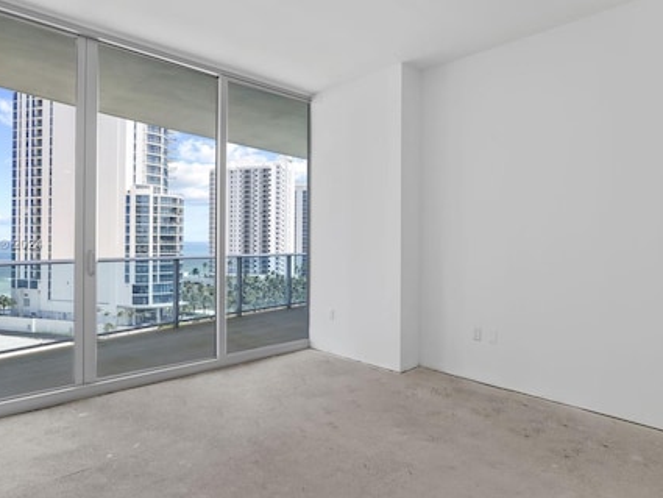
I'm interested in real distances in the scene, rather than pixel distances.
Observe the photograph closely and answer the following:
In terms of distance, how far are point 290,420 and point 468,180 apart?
7.74 feet

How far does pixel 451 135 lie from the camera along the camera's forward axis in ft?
12.3

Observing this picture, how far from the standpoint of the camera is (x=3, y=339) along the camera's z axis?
3.88 metres

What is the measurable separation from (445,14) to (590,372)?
265 cm

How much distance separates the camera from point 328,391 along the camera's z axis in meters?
3.38

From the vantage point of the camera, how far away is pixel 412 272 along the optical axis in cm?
393

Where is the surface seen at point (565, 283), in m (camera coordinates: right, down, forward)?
(1.68, 0.25, 3.08)

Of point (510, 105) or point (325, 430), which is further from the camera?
point (510, 105)

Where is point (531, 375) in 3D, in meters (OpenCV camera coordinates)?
(1.52, 0.96, 3.27)

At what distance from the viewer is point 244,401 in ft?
10.4

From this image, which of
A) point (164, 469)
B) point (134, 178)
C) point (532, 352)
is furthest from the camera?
point (134, 178)

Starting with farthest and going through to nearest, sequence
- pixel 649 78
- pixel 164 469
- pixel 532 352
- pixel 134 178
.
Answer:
pixel 134 178
pixel 532 352
pixel 649 78
pixel 164 469

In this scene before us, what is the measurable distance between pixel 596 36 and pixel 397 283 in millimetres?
2336

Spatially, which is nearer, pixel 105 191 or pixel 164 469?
pixel 164 469

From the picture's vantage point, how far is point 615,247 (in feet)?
9.29

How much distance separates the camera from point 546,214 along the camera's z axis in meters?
3.17

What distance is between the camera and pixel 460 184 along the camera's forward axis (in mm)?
3698

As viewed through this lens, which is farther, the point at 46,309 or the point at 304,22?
the point at 46,309

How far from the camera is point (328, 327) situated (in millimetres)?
4545

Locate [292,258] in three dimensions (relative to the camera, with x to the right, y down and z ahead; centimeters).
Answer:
(-59, 14, 666)

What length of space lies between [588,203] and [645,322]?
0.84 m

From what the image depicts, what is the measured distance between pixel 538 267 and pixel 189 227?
3133 millimetres

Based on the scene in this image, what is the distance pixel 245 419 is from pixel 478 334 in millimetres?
1966
